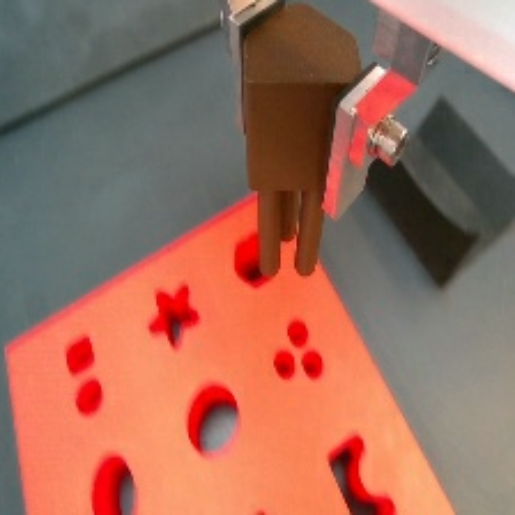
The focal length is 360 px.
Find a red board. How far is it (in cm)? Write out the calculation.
Position in the image: (125, 378)
Edges: (8, 357), (369, 357)
Size in pixels = 369 - 8 = 361 px
Physical size ≈ 26.0 cm
Depth = focal length × physical size / size in pixels = 360 × 26.0 / 361 = 25.9 cm
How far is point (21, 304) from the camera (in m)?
0.324
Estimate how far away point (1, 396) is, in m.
0.292
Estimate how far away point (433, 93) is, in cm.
43.7
